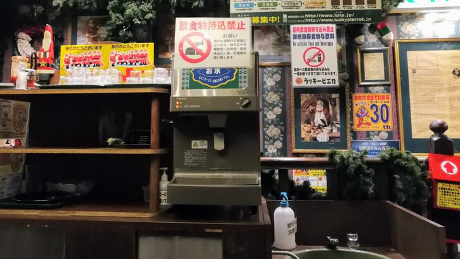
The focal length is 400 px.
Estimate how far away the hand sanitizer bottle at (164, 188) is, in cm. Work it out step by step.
Opposite edges: (164, 167), (165, 210)
True size: about 18.2 cm
Apparent size = sqrt((165 - 164)^2 + (210 - 167)^2) = 43 px
Distance = focal length * true size / apparent size = 400 * 18.2 / 43 = 169.3 cm
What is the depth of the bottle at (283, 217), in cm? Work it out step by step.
Opposite edges: (285, 192), (285, 250)
True size: about 26.9 cm
Apparent size = 250 - 192 = 58 px
Distance = focal length * true size / apparent size = 400 * 26.9 / 58 = 185.5 cm
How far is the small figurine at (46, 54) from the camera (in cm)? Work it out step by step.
Opposite edges: (46, 24), (46, 84)
True size: about 27.7 cm
Apparent size = 84 - 24 = 60 px
Distance = focal length * true size / apparent size = 400 * 27.7 / 60 = 184.7 cm
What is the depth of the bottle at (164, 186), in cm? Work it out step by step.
Opposite edges: (161, 167), (165, 209)
True size: about 18.1 cm
Apparent size = sqrt((165 - 161)^2 + (209 - 167)^2) = 42 px
Distance = focal length * true size / apparent size = 400 * 18.1 / 42 = 172.4 cm
